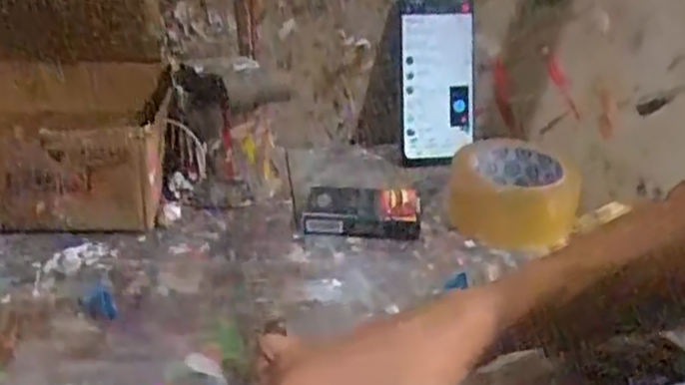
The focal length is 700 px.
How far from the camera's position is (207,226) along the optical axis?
0.57 metres

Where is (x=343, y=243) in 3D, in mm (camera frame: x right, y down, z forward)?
(1, 41, 559)

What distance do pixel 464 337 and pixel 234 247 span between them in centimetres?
24.3

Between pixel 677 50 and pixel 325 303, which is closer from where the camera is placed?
pixel 325 303

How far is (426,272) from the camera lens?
0.53m

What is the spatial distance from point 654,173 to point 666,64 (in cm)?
11.9

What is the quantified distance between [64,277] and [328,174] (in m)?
0.24

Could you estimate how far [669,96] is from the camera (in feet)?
2.41

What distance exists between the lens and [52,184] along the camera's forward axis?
0.53 metres

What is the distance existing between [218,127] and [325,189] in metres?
0.10

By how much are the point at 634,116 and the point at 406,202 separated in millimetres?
310

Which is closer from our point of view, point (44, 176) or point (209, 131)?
point (44, 176)

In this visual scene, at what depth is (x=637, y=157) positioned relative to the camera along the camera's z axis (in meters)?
0.75

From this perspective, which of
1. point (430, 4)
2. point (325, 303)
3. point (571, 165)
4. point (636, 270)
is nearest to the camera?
point (636, 270)

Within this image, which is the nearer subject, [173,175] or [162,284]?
[162,284]

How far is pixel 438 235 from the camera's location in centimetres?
56.8

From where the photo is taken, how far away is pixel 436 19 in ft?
2.14

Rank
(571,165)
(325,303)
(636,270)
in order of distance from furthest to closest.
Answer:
1. (571,165)
2. (325,303)
3. (636,270)

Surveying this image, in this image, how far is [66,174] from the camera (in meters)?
0.53

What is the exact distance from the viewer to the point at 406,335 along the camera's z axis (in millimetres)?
355

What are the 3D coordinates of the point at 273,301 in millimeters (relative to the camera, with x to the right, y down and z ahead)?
(-49, 77, 494)

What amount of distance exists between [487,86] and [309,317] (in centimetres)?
32.9

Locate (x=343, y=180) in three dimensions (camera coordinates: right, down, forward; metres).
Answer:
(0.001, -0.011, 0.627)
